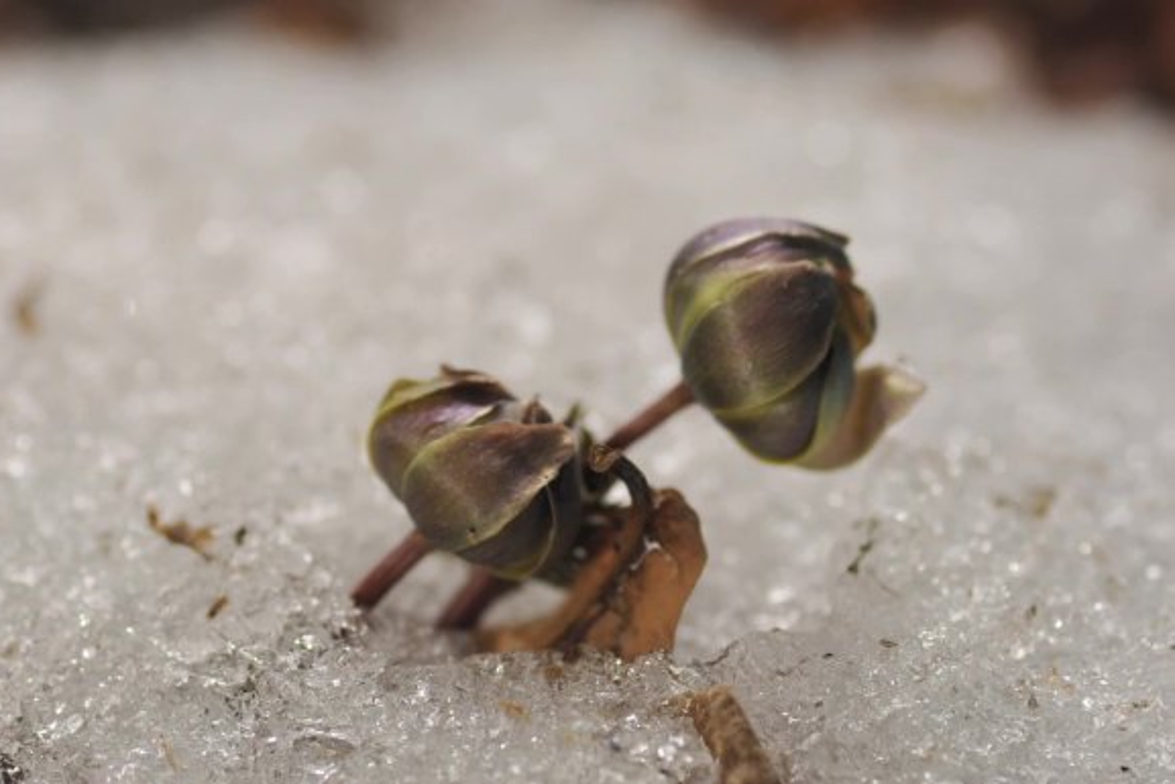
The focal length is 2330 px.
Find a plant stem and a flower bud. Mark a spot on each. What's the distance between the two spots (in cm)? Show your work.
Plant stem: at (652, 416), depth ≈ 16.7 cm
Flower bud: at (782, 341), depth ≈ 15.9 cm
Gap across the image ≈ 1.0 cm
Depth gap = 16.7 - 15.9 = 0.8 cm
Distance = √(gap across the image² + depth gap²) = √(1.0² + 0.8²) = 1.3 cm
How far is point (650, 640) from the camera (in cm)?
16.2
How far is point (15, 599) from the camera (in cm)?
17.1
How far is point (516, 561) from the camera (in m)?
0.16
